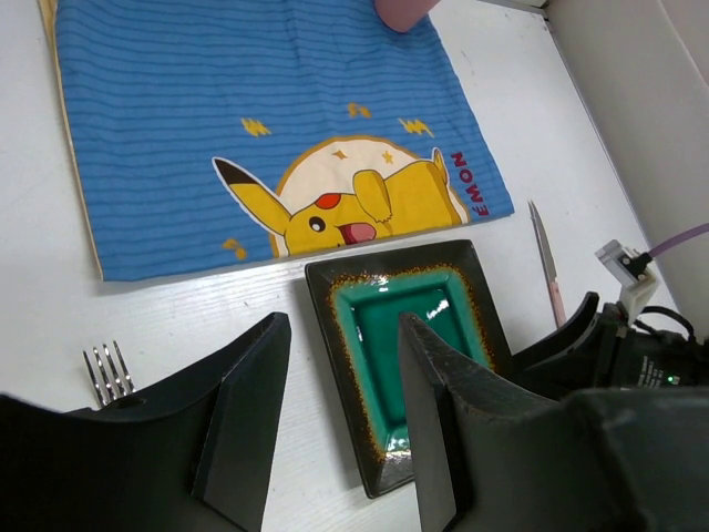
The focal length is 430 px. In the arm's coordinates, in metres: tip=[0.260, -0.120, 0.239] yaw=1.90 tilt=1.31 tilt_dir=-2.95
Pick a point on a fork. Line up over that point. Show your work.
Fork: at (122, 379)
Where the gripper would land: (220, 393)
Offset right in the picture ≈ -0.071 m
Offset up in the picture ≈ 0.006 m
Picture right, in the arm's axes = (cos(yaw), sin(yaw)) = (cos(1.90), sin(1.90)) = (-0.323, 0.946)
Picture up, in the arm's axes = (-sin(yaw), cos(yaw)) = (-0.946, -0.323)
Move = offset right * picture right + offset up * picture up = -0.071 * (-0.323, 0.946) + 0.006 * (-0.946, -0.323) = (0.017, -0.069) m
Goal = tip + move = (0.260, -0.120) + (0.017, -0.069) = (0.277, -0.189) m
Length of the move = sqrt(0.017^2 + (-0.069)^2) = 0.071 m
Lined up already (within 0.02 m)? 0.071 >= 0.02, so no
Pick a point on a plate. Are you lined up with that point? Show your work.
Plate: at (434, 282)
Where the gripper would land: (220, 393)
Offset right in the picture ≈ 0.202 m
Offset up in the picture ≈ 0.120 m
Picture right, in the arm's axes = (cos(yaw), sin(yaw)) = (cos(1.90), sin(1.90)) = (-0.323, 0.946)
Picture up, in the arm's axes = (-sin(yaw), cos(yaw)) = (-0.946, -0.323)
Move = offset right * picture right + offset up * picture up = 0.202 * (-0.323, 0.946) + 0.120 * (-0.946, -0.323) = (-0.179, 0.152) m
Goal = tip + move = (0.260, -0.120) + (-0.179, 0.152) = (0.081, 0.032) m
Length of the move = sqrt((-0.179)^2 + 0.152^2) = 0.235 m
Lined up (within 0.02 m)? 0.235 >= 0.02, so no
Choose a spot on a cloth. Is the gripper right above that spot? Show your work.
Cloth: at (245, 130)
Where the gripper would land: (220, 393)
Offset right in the picture ≈ -0.005 m, after correcting for the viewing angle (in raw pixels, the point is right of the landing spot)
Offset up in the picture ≈ 0.247 m
Picture right, in the arm's axes = (cos(yaw), sin(yaw)) = (cos(1.90), sin(1.90)) = (-0.323, 0.946)
Picture up, in the arm's axes = (-sin(yaw), cos(yaw)) = (-0.946, -0.323)
Move = offset right * picture right + offset up * picture up = -0.005 * (-0.323, 0.946) + 0.247 * (-0.946, -0.323) = (-0.232, -0.085) m
Goal = tip + move = (0.260, -0.120) + (-0.232, -0.085) = (0.028, -0.205) m
Length of the move = sqrt((-0.232)^2 + (-0.085)^2) = 0.247 m
Lined up (within 0.02 m)? 0.247 >= 0.02, so no
